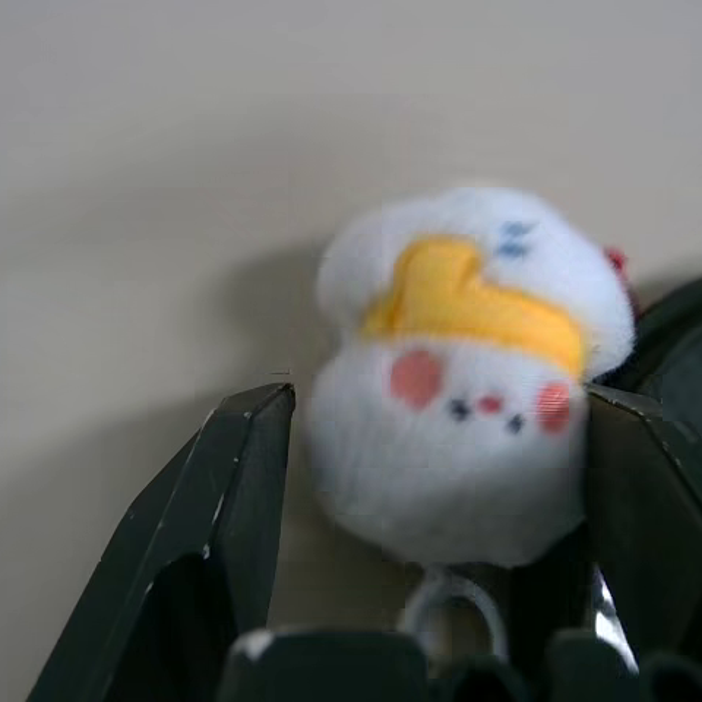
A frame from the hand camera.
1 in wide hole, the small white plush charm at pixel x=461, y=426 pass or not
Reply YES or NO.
NO
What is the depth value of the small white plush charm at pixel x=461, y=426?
3.3 in
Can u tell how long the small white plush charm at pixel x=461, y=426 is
2.5 in
